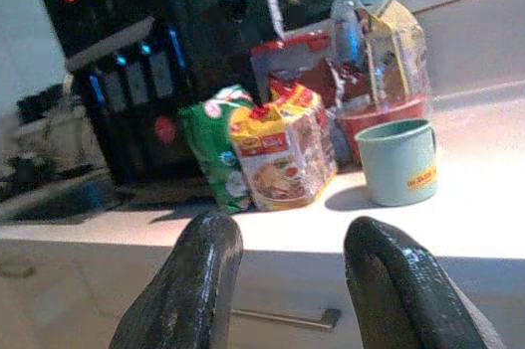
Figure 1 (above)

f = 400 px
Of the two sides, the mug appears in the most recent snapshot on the right.
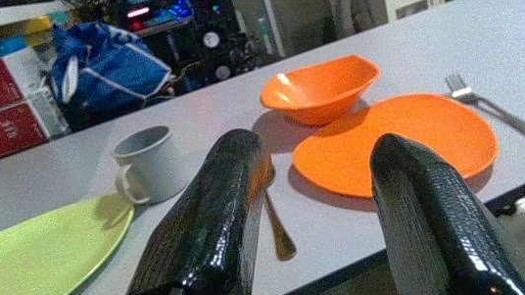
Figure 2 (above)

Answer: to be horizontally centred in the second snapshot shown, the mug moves right.
